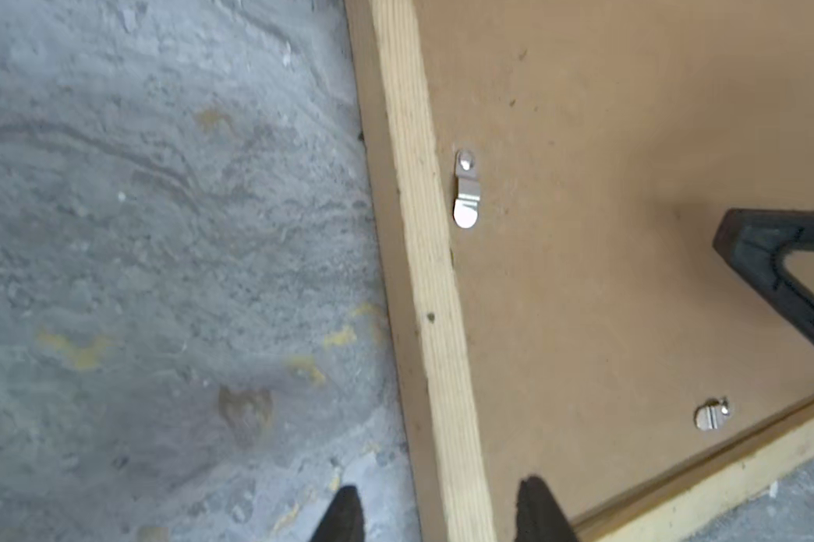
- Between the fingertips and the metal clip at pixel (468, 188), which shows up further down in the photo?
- The fingertips.
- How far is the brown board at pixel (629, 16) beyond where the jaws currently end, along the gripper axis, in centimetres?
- About 15.7 centimetres.
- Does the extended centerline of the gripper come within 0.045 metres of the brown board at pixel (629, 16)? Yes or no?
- No.
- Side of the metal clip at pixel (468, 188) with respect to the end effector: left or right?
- Right.
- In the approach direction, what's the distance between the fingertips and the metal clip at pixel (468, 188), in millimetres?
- About 89 millimetres.
